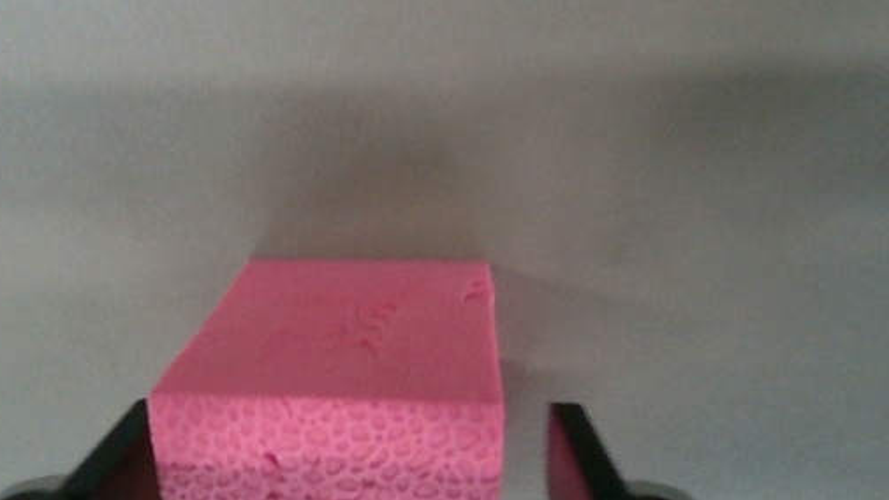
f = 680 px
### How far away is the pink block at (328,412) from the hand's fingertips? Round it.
Approx. 0.06 m

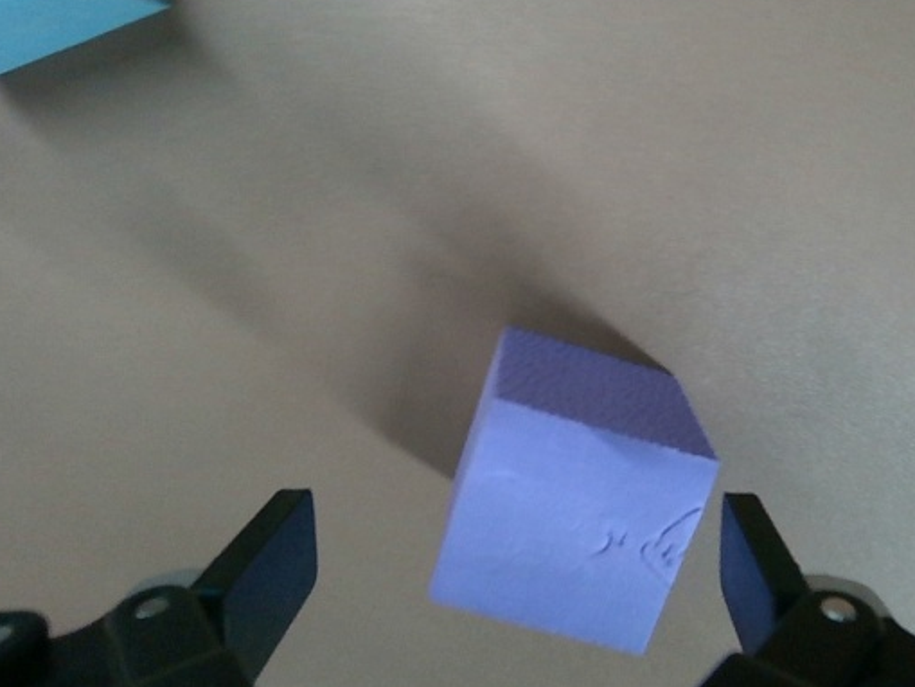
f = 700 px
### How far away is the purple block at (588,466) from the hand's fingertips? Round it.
Approx. 0.02 m

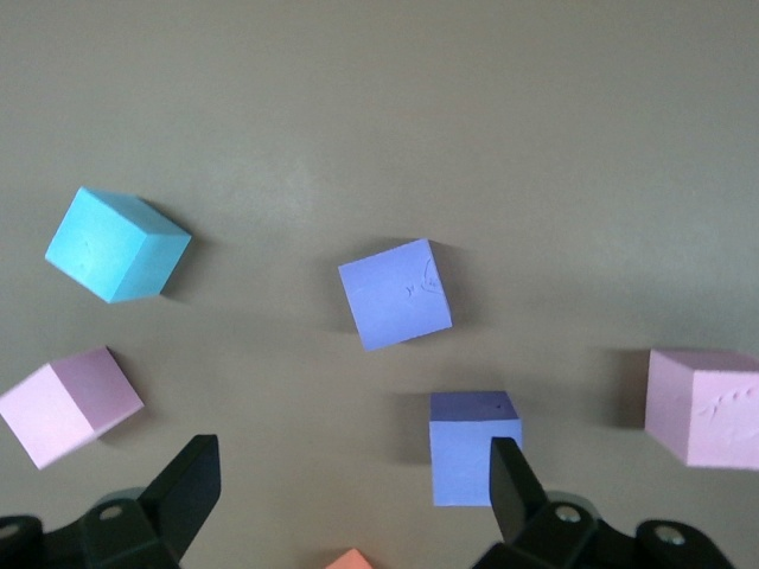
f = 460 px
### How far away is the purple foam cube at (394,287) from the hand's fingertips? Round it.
Approx. 0.15 m

